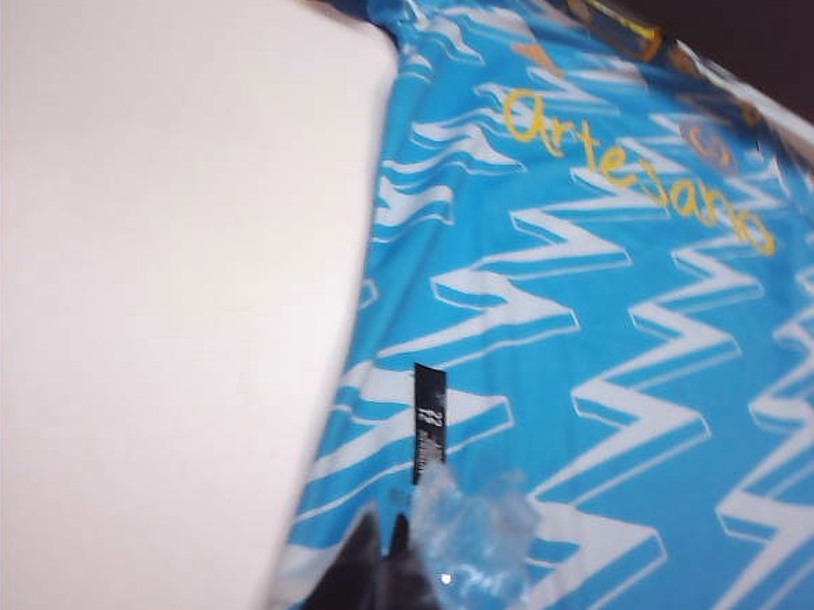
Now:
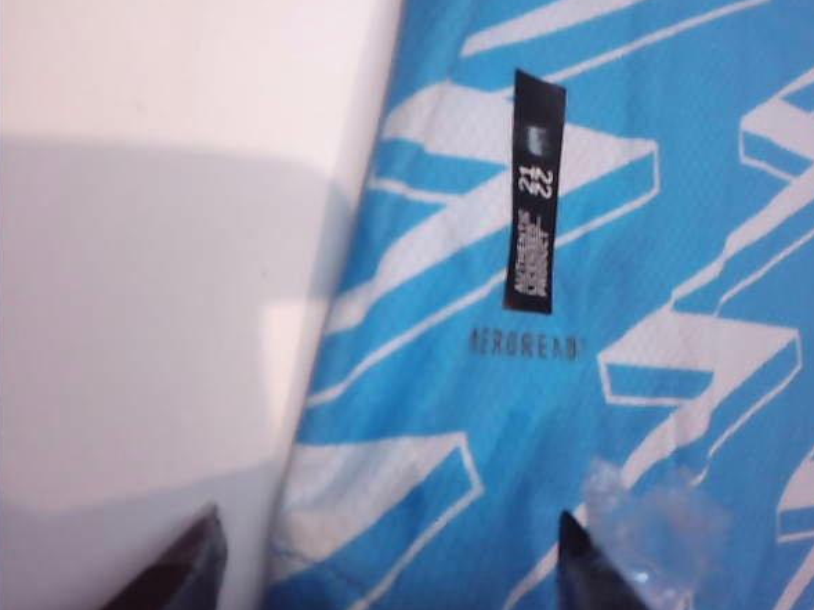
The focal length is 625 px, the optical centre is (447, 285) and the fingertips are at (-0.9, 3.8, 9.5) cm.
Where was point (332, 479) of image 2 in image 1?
[305, 563]
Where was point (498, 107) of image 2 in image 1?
[404, 379]
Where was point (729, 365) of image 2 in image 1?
[596, 547]
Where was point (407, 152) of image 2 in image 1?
[351, 393]
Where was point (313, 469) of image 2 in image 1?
[295, 557]
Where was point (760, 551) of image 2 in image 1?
out of view
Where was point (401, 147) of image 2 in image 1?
[348, 390]
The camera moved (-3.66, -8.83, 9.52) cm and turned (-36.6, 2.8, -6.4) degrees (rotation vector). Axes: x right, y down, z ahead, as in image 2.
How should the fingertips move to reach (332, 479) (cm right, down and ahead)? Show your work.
Match in image 1: (305, 563)
Lens distortion: small
With the camera's turn undone = (305, 563) rotated by (36.6, -2.8, 6.4) degrees = (274, 128)
Shift in y = 128 - 479 = -351 px
Pixels from centre = 128 - 285 = -157 px
Depth = (focal length · move down - pixels from centre · move ahead) / shift = (625 · (-8.83) - (-157) · 9.52) / (-351) = (-5518.75 - (-1494.64)) / (-351) = -4024.11 / (-351) = 11.5 cm
Right of the camera = (x - centre x) · depth / focal length = (332 - 447) · 11.5 / 625 = -2.1 cm
Down from the camera = (y - centre y) · depth / focal length = (479 - 285) · 11.5 / 625 = 3.6 cm
From the fingertips = (right, down, depth) - fingertips = (-2.1, 3.6, 11.5) - (-0.9, 3.8, 9.5) = (-1.2, -0.2, 2.0) cm
Would the fingertips close on that exact spot? no
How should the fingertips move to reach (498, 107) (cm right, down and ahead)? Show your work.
Match in image 1: (404, 379)
Lens distortion: small
With the camera's turn undone = (404, 379) rotated by (36.6, -2.8, 6.4) degrees = (378, -56)
Shift in y = -56 - 107 = -163 px
Pixels from centre = -56 - 285 = -341 px
Depth = (focal length · move down - pixels from centre · move ahead) / shift = (625 · (-8.83) - (-341) · 9.52) / (-163) = (-5518.75 - (-3246.32)) / (-163) = -2272.43 / (-163) = 13.9 cm
Right of the camera = (x - centre x) · depth / focal length = (498 - 447) · 13.9 / 625 = 1.1 cm
Down from the camera = (y - centre y) · depth / focal length = (107 - 285) · 13.9 / 625 = -4.0 cm
From the fingertips = (right, down, depth) - fingertips = (1.1, -4.0, 13.9) - (-0.9, 3.8, 9.5) = (2.0, -7.8, 4.4) cm
Would the fingertips close on that exact spot? no
